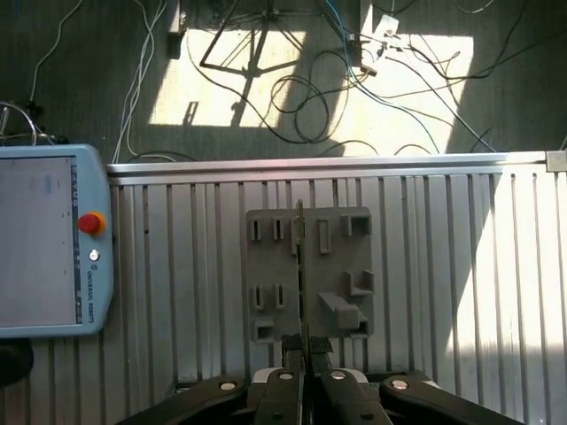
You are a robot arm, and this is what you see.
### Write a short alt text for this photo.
A robot gripper points at a grey plate with raised holders on a ribbed metal table, with a blue-framed control tablet at the left and cables on the sunlit floor.

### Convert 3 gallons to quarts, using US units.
Three US gallons is 12 quarts.

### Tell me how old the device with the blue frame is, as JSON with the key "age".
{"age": "can't tell from the photo"}

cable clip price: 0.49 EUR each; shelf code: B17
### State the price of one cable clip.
One cable clip costs 0.49 EUR.

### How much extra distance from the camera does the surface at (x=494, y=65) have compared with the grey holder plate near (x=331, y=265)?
0.92 m

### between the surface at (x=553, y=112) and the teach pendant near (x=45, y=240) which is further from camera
The surface at (x=553, y=112)

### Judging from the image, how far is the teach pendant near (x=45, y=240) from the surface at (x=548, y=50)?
1.98 m

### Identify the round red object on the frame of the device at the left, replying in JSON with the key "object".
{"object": "emergency stop button"}

